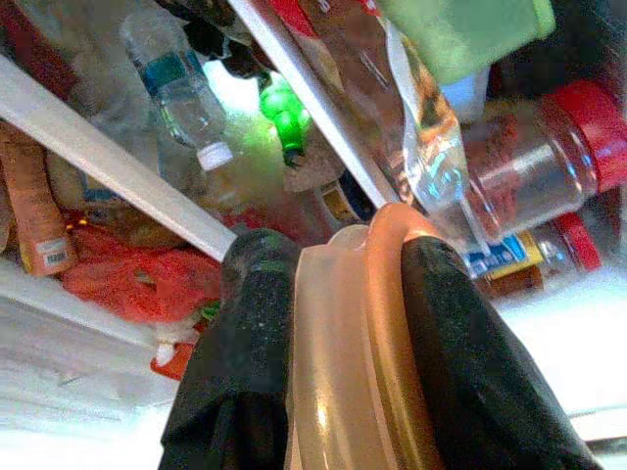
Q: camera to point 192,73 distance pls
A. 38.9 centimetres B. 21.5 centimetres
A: A
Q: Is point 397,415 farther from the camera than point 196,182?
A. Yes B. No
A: B
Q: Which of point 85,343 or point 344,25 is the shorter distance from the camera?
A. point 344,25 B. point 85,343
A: A
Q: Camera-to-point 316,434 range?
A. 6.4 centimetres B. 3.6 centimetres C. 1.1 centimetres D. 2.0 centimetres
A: A
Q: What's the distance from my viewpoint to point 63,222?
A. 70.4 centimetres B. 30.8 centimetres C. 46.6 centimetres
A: C
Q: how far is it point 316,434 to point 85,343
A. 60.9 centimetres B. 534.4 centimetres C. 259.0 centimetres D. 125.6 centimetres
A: A
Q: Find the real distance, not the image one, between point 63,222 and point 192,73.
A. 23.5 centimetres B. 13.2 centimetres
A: A
